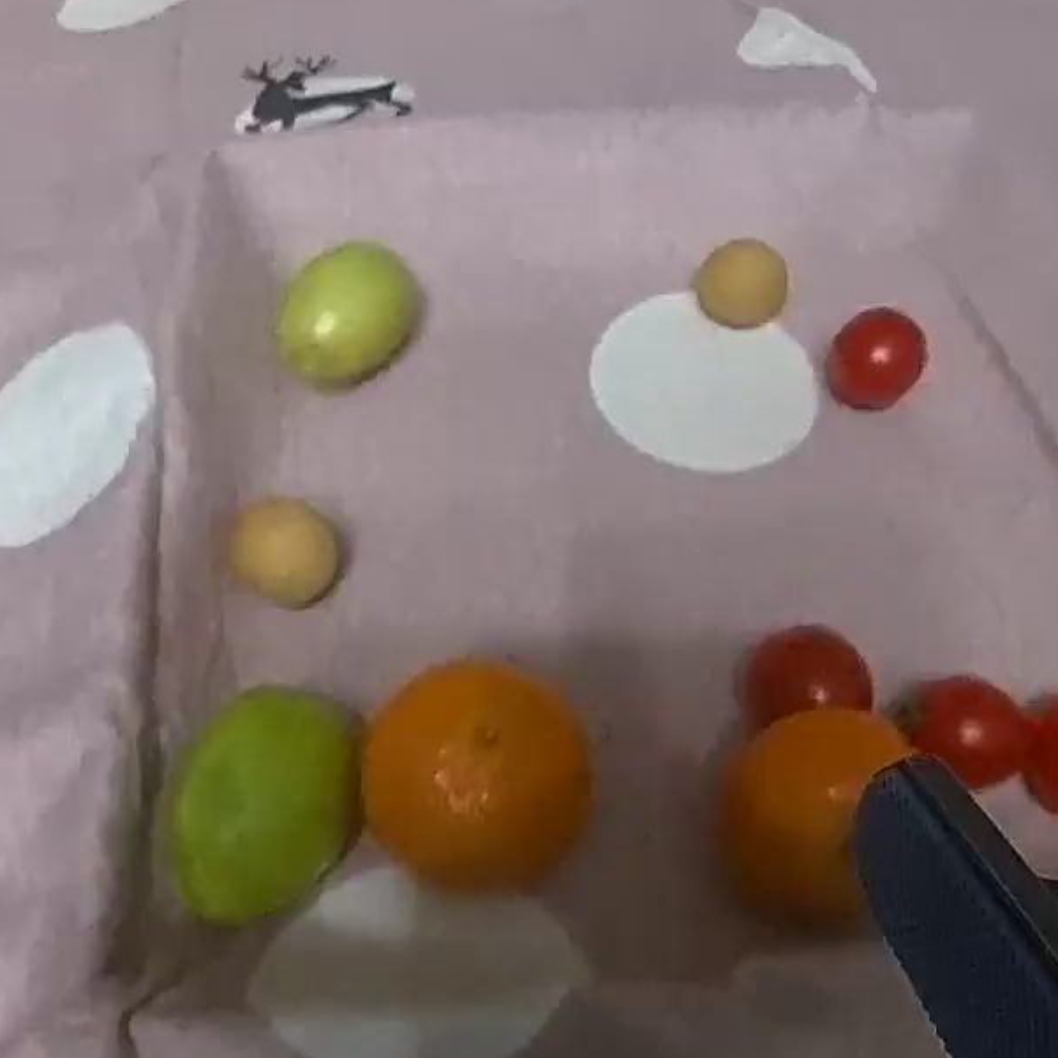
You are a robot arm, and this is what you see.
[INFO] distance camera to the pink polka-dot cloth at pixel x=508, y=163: 0.347 m
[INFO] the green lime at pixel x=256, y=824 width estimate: 0.040 m
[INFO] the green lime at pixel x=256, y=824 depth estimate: 0.198 m
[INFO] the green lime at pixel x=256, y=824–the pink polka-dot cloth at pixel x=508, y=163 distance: 0.231 m
